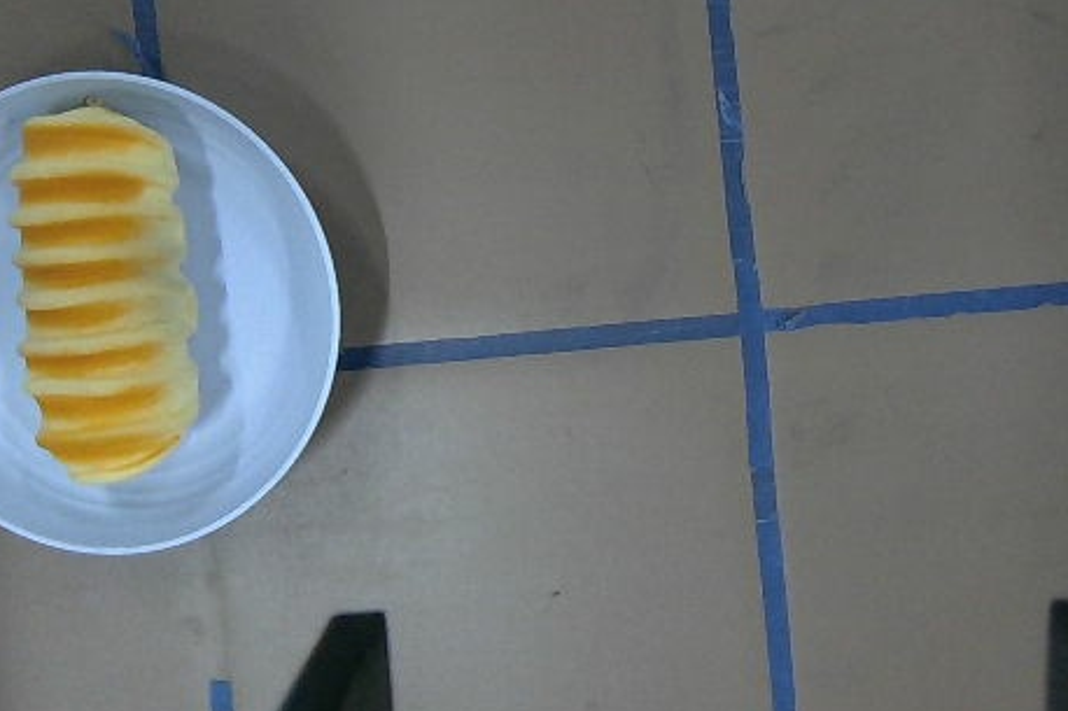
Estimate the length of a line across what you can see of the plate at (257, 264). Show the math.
Physical size ~ 20.0 cm
Edge pixels: (110, 73), (110, 553)
Size in the image = 553 - 73 = 480 px
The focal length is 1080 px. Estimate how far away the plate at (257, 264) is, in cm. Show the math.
Depth = focal length * physical size / size in the image = 1080 * 20.0 / 480 = 45.0 cm
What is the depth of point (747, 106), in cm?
45.2
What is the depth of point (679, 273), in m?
0.458
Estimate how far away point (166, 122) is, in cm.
45.4
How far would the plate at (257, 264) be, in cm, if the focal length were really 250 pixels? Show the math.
Depth = focal length * physical size / size in the image = 250 * 20.0 / 480 = 10.4 cm
